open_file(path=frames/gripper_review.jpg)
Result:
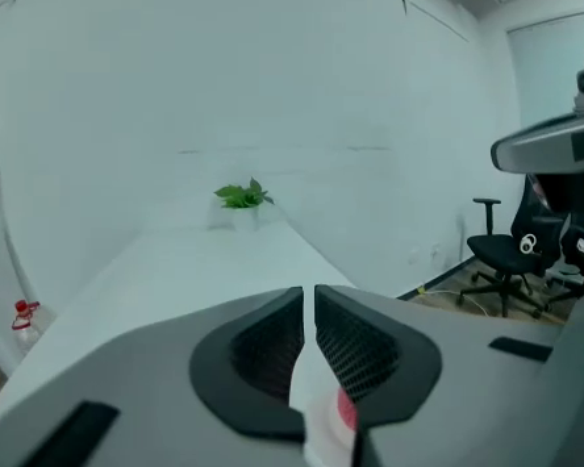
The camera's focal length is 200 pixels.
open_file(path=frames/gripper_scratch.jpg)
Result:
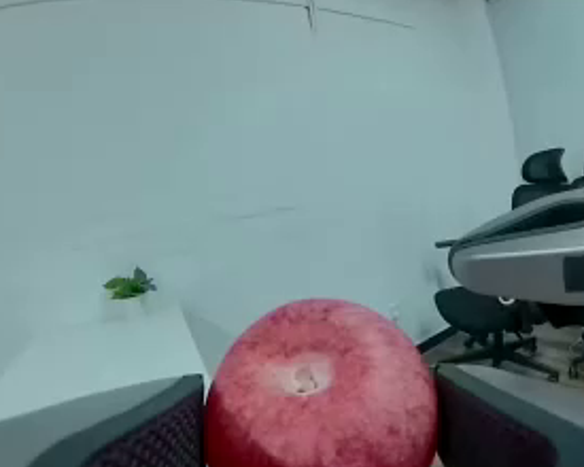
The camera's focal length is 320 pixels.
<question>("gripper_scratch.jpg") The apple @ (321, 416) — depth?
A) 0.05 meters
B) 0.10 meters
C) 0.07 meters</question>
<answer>C)</answer>
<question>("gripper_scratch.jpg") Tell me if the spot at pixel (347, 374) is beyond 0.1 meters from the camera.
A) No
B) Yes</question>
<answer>A)</answer>
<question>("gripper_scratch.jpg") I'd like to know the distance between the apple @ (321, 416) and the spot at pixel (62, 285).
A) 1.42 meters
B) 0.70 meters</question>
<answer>A)</answer>
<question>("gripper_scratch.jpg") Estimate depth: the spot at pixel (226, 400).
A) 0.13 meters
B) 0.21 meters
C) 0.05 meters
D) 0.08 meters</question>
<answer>D)</answer>
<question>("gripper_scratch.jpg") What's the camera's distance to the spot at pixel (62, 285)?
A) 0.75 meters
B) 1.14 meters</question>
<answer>B)</answer>
